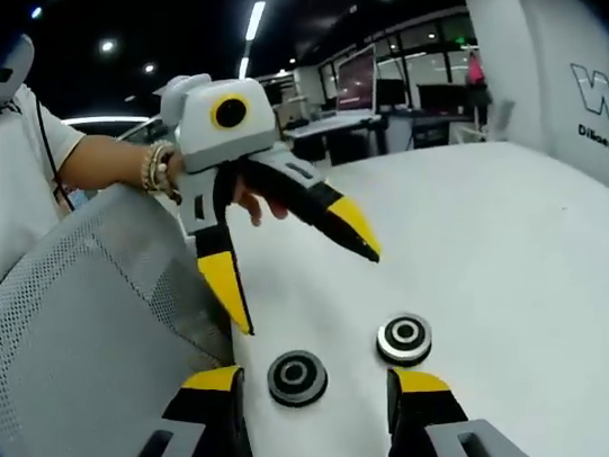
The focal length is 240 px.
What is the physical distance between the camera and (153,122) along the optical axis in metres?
3.978

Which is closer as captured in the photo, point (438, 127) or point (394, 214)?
point (394, 214)

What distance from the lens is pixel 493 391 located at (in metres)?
0.098

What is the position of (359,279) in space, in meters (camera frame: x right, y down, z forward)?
(0.057, 0.053, 0.238)

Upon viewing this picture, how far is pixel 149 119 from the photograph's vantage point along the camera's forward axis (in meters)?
3.901

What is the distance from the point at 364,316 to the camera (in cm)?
19.5

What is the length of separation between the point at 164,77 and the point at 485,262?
507.7 cm

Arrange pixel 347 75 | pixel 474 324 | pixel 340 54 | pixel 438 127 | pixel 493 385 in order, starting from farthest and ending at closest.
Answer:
pixel 340 54 → pixel 438 127 → pixel 347 75 → pixel 474 324 → pixel 493 385

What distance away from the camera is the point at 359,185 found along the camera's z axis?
471 millimetres

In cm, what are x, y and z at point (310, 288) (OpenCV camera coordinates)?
(0.6, 6.3, 24.3)

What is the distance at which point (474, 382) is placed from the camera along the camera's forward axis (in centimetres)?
11.2

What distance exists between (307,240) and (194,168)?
199 mm

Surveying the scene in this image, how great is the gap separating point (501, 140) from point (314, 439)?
222.3cm

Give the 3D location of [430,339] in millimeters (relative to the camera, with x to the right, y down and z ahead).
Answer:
(90, 78, 140)

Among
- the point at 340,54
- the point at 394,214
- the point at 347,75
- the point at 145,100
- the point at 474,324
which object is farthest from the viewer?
the point at 340,54

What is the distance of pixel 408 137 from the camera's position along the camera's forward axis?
1874 millimetres

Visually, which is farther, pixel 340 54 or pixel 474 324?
pixel 340 54

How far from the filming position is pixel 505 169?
1.481 ft

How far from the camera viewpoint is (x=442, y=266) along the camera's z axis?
22.5 centimetres

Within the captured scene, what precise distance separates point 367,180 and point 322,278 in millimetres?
302

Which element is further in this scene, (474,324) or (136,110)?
(136,110)

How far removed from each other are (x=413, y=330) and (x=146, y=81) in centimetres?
506.2

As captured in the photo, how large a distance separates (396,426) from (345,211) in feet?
0.419
